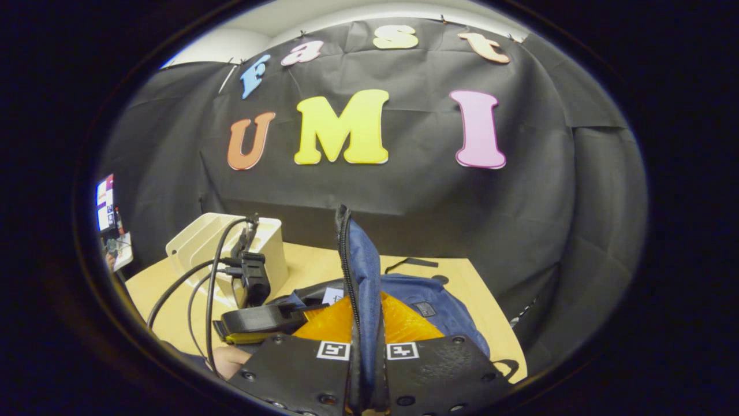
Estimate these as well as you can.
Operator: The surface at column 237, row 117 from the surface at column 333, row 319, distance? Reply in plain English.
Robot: That's roughly 1.086 m.
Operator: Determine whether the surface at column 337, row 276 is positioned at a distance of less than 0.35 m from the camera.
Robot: no
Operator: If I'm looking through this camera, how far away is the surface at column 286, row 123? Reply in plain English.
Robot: About 0.607 m from the camera.
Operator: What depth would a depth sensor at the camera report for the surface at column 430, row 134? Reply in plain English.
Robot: Around 0.492 m.
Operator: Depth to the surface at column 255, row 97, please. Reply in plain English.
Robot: Approximately 0.593 m.
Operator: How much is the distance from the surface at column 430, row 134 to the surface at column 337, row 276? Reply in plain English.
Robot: That's roughly 0.559 m.
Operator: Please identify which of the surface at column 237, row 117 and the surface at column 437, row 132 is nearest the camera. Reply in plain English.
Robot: The surface at column 437, row 132.
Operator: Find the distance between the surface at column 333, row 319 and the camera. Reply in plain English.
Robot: Looks like 0.099 m.
